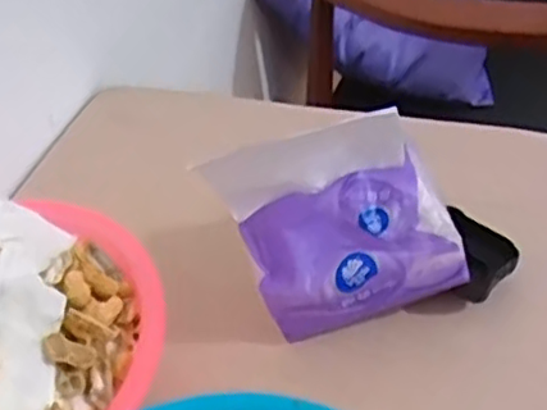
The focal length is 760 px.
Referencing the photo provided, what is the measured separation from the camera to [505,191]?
57.9cm

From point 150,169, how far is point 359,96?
0.618 m

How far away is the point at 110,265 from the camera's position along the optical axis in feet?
1.537

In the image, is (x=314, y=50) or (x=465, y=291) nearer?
(x=465, y=291)

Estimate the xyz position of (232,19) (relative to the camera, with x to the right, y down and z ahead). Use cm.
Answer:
(-5.8, -26.0, 107.4)

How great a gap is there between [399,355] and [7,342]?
238 mm

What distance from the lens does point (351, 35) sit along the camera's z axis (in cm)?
112.0

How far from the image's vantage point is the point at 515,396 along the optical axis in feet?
1.496

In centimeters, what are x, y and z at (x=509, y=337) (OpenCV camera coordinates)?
(14.9, 8.4, 48.1)

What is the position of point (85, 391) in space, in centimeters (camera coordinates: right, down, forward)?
(-9.9, 9.8, 40.5)

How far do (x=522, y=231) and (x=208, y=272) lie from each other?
0.224 meters

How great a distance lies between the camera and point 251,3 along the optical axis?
1.088 metres

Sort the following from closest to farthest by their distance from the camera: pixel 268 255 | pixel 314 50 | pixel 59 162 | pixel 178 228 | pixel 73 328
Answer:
1. pixel 73 328
2. pixel 268 255
3. pixel 178 228
4. pixel 59 162
5. pixel 314 50

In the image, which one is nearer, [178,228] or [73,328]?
[73,328]

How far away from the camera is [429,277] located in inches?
18.22

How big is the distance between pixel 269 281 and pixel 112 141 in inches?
10.09

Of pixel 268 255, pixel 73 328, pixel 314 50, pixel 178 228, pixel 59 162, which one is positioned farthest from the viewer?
pixel 314 50

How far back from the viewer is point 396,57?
1140 mm

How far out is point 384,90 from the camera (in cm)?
116.8

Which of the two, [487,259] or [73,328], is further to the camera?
[487,259]

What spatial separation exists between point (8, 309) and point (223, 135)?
26.1 centimetres

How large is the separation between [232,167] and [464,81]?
32.21 inches

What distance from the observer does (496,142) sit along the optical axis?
24.38 inches
